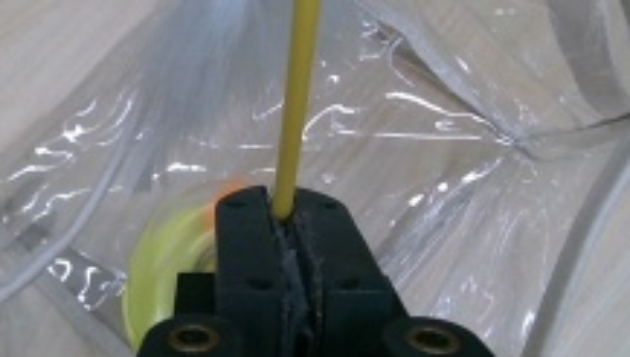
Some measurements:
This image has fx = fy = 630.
Prompt: what depth is the white feathery tuft at pixel (236, 27) at
Measure in centimetres. Return JSON.
Response: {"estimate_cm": 36.8}

Prompt: What's the range from the camera to the surface at (500, 303)? Measure in centimetres. Return JSON.
Response: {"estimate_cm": 35.9}

Prompt: Compare the surface at (143, 184) with the surface at (529, 85): which one is closer to the camera? Return JSON.
Response: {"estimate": "surface at (143, 184)"}

Prompt: The surface at (570, 149) — depth? Measure in centimetres. Return JSON.
Response: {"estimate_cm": 39.1}

Prompt: How far does the camera sit from the surface at (486, 24)? Measure in centimetres. Return JSON.
Response: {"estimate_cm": 40.3}

Prompt: What distance is the surface at (364, 195) from the camera at? Measure in centimetres. Return JSON.
Response: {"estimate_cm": 36.2}

